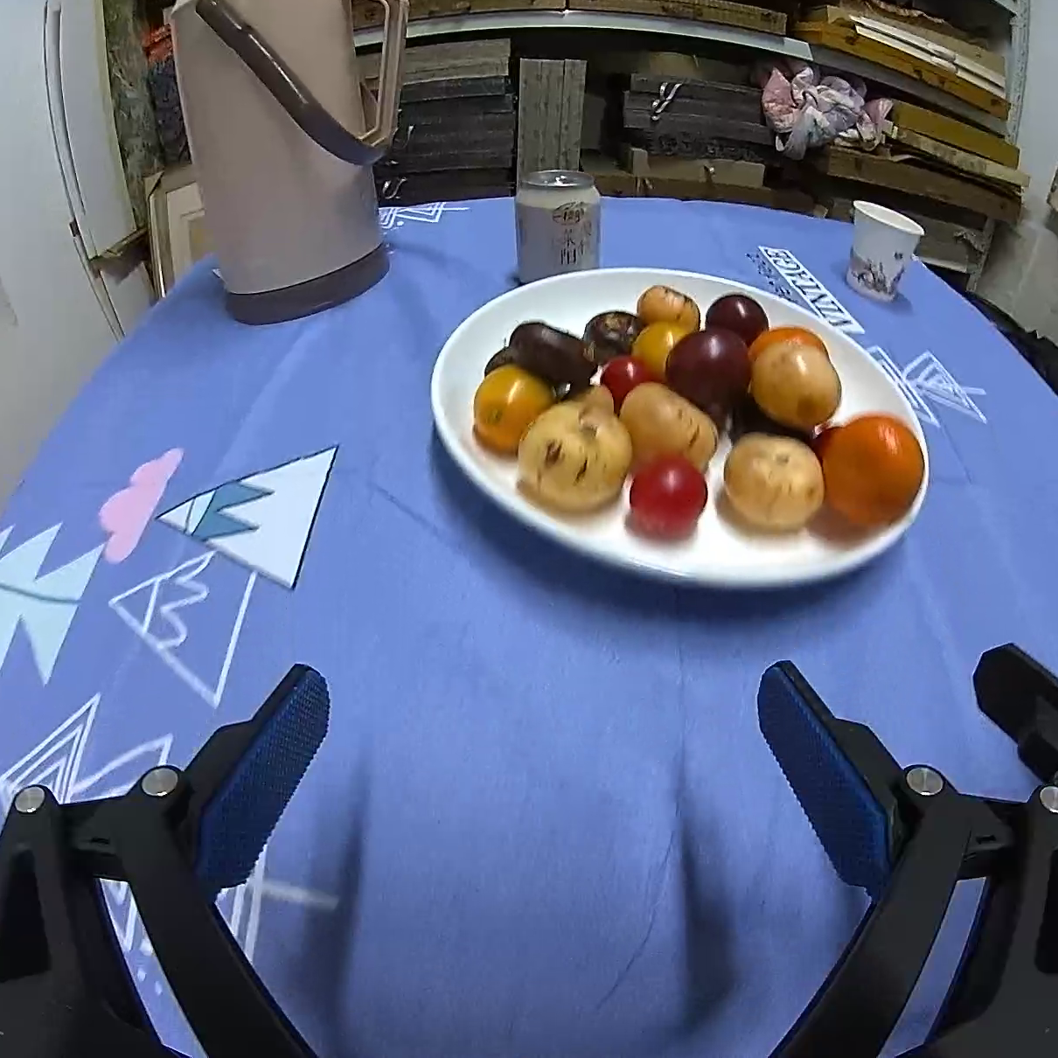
Q: Which has fewer pixel columns between it and the image's right edge: the small red fruit at [667, 497] or the paper cup at [884, 250]? Return JSON.
A: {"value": "the paper cup"}
Q: If the paper cup at [884, 250] were moved to exactly where the small red fruit at [667, 497] is, would it look smaller in the photo? Return JSON.
A: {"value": "no"}
Q: Which direction word would mislead someone about where the paper cup at [884, 250] is relative to the small red fruit at [667, 497], left or right? Return JSON.
A: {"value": "left"}
Q: Which of the tall beige thermos jug at [281, 141] or the small red fruit at [667, 497] sits with a smaller gap to the image's upper border? Return JSON.
A: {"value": "the tall beige thermos jug"}
Q: If the camera were level and pointing due south, would the tall beige thermos jug at [281, 141] be toward the west or east? Return JSON.
A: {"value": "east"}
Q: If this photo were converted to a disparity image with closer points shown lighter, which would be darker, the small red fruit at [667, 497] or the paper cup at [884, 250]? Return JSON.
A: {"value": "the paper cup"}
